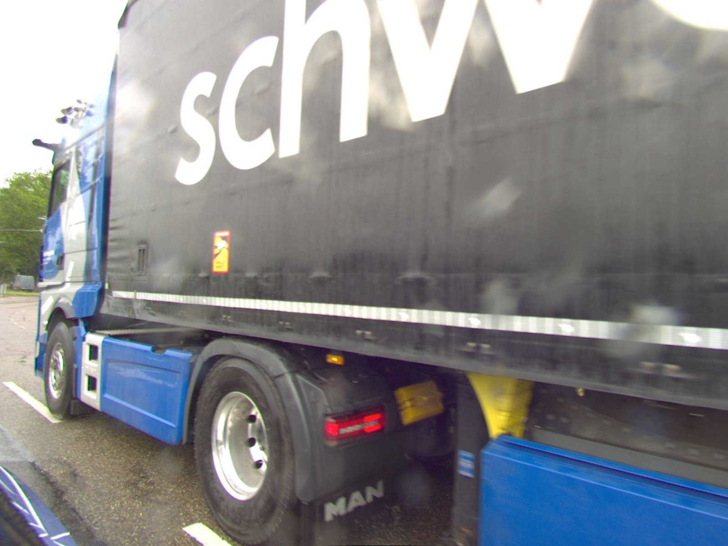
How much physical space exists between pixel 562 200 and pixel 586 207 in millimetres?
73

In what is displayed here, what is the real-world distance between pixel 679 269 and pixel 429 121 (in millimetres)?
975

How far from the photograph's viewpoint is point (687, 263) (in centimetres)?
116

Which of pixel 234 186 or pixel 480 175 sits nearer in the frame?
pixel 480 175

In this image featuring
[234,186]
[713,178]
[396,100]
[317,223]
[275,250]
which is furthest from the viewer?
[234,186]

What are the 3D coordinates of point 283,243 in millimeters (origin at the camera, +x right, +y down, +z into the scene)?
(-426, -154, 2426)

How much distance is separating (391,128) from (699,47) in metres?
1.07

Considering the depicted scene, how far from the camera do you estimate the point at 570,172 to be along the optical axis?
1388 millimetres

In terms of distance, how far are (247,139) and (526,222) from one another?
5.78 feet

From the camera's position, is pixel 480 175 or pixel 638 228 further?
pixel 480 175

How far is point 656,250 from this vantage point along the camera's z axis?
1.25m

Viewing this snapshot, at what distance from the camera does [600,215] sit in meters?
1.33

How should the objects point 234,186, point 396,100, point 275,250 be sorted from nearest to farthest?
point 396,100
point 275,250
point 234,186

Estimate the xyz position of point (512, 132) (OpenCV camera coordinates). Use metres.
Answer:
(0.50, -0.46, 1.51)

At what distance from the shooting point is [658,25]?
1.21 metres

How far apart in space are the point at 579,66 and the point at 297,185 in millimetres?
1371

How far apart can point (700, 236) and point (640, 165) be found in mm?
238

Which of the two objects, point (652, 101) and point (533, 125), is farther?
point (533, 125)

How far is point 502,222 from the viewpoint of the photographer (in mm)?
1554

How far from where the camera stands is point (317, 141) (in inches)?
86.5

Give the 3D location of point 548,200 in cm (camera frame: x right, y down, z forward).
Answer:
(59, -23, 144)

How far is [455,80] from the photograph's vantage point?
1.67 metres

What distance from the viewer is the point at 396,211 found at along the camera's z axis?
1.83 m
